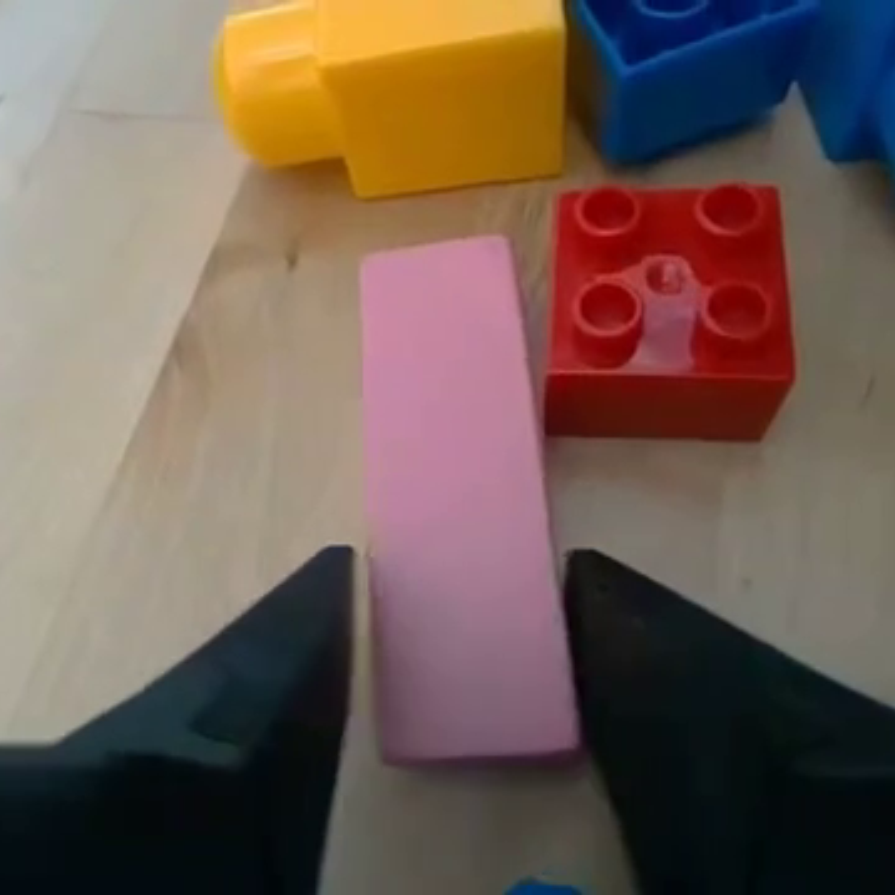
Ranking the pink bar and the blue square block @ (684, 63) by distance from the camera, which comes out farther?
blue square block
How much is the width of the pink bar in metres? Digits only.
0.023
